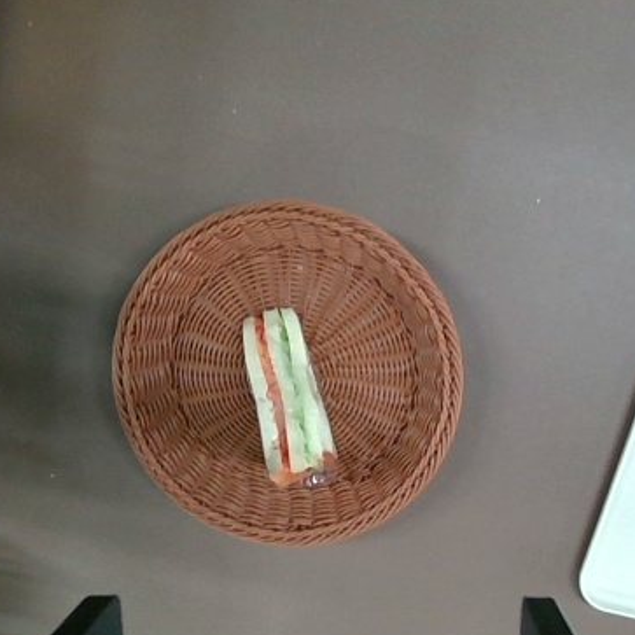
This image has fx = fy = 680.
Question: Is the sandwich outside the sphere of radius 20 centimetres centered on the gripper fingertips? Write 1 for yes and 0 for no.
Answer: 1

Question: if the gripper shifts left, is it moving away from the round shallow brown wicker basket @ 378,324? Write 1 for yes and 0 for no.
Answer: 1

Question: gripper needs to back off from the round shallow brown wicker basket @ 378,324 — up or down in the frame?
Answer: Down.

